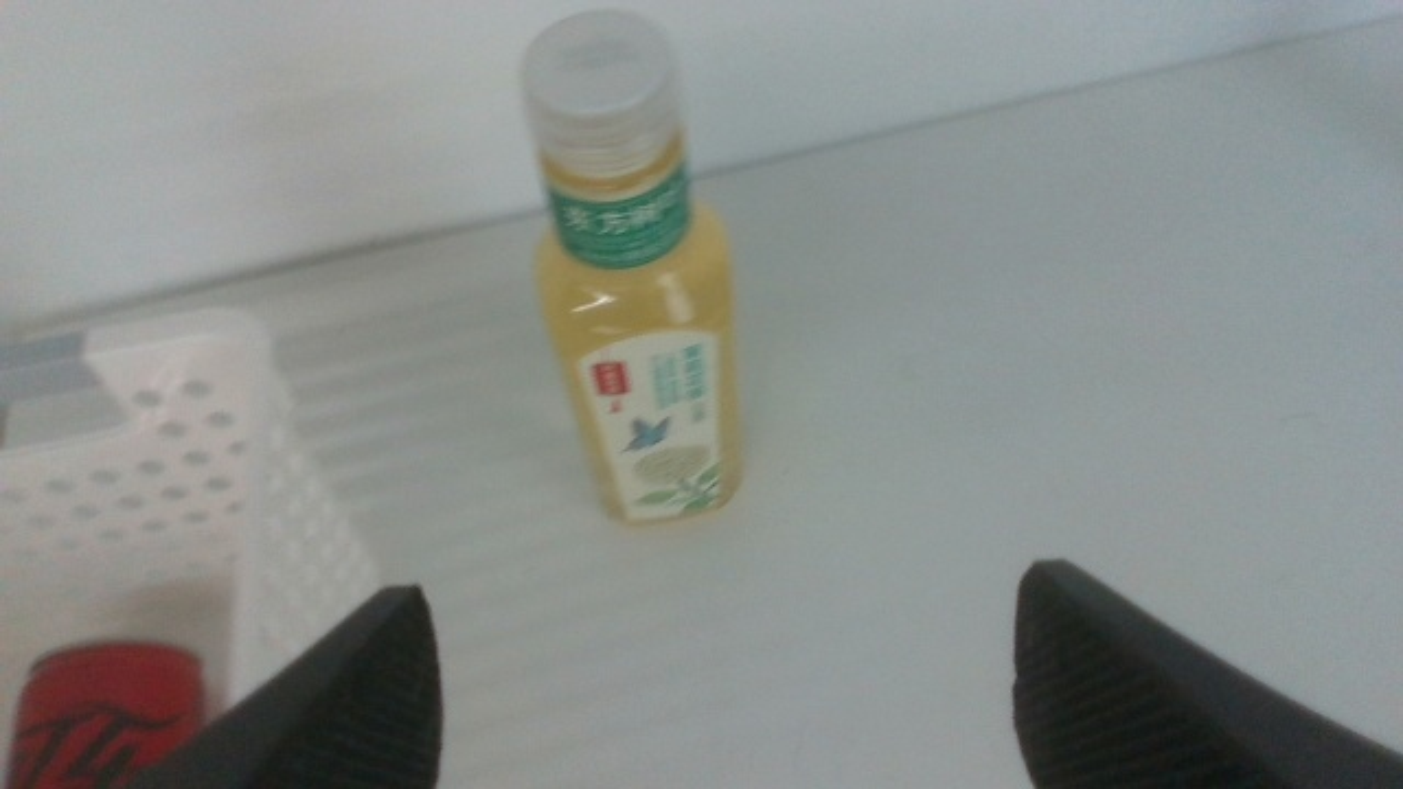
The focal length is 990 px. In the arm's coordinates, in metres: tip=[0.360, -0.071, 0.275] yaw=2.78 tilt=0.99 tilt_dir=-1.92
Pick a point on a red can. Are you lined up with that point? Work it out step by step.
Red can: pixel (115, 693)
Going straight down, the gripper lands: below the picture
Offset right in the picture ≈ -0.205 m
Offset up in the picture ≈ 0.072 m
Picture right, in the arm's axes = (cos(yaw), sin(yaw)) = (cos(2.78), sin(2.78)) = (-0.935, 0.354)
Picture up, in the arm's axes = (-sin(yaw), cos(yaw)) = (-0.354, -0.935)
Move = offset right × picture right + offset up × picture up = -0.205 × (-0.935, 0.354) + 0.072 × (-0.354, -0.935) = (0.166, -0.140) m
New position = tip + move = (0.360, -0.071) + (0.166, -0.140) = (0.526, -0.211) m
Distance to move = √(0.166² + (-0.140)²) = 0.217 m
Lined up (within 0.02 m)? 0.217 ≥ 0.02, so no
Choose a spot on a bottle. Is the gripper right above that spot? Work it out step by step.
Bottle: pixel (630, 255)
Going straight down, the gripper lands: below the picture
Offset right in the picture ≈ -0.025 m
Offset up in the picture ≈ 0.149 m
Picture right, in the arm's axes = (cos(yaw), sin(yaw)) = (cos(2.78), sin(2.78)) = (-0.935, 0.354)
Picture up, in the arm's axes = (-sin(yaw), cos(yaw)) = (-0.354, -0.935)
Move = offset right × picture right + offset up × picture up = -0.025 × (-0.935, 0.354) + 0.149 × (-0.354, -0.935) = (-0.029, -0.148) m
New position = tip + move = (0.360, -0.071) + (-0.029, -0.148) = (0.331, -0.219) m
Distance to move = √((-0.029)² + (-0.148)²) = 0.151 m
Lined up (within 0.02 m)? 0.151 ≥ 0.02, so no
